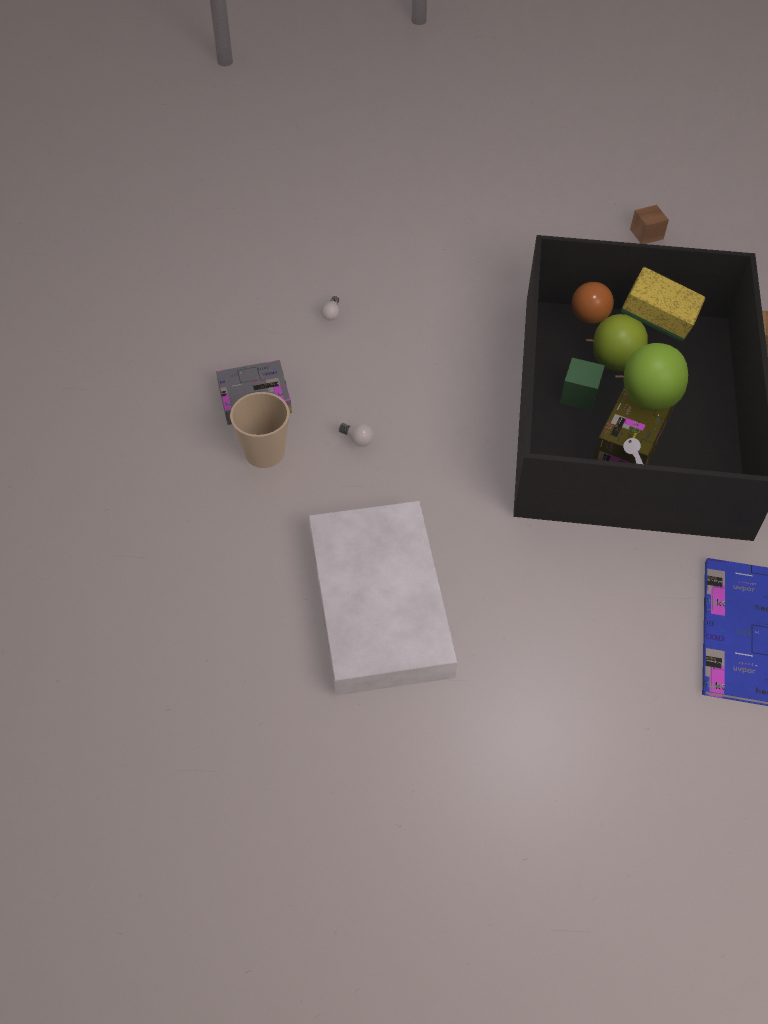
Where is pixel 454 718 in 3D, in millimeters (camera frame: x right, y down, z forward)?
(79, 231, 1216)

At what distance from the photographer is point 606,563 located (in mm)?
1339

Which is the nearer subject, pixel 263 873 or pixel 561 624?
pixel 263 873

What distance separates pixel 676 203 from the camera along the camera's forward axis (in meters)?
1.75

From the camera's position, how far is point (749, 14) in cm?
207.7

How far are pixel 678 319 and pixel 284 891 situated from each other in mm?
879

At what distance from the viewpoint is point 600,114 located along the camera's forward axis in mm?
1885

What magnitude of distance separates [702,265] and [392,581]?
65.2 cm

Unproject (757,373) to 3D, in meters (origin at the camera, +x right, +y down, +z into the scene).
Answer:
(0.478, -0.177, 1.395)

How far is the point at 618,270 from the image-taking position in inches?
60.64

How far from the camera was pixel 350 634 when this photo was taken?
4.051 feet

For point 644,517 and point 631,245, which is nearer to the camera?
point 644,517

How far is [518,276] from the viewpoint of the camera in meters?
1.64

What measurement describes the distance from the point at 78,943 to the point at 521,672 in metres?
0.55

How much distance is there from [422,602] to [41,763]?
45.6 centimetres

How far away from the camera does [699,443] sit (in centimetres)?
144.9

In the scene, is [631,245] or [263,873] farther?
[631,245]
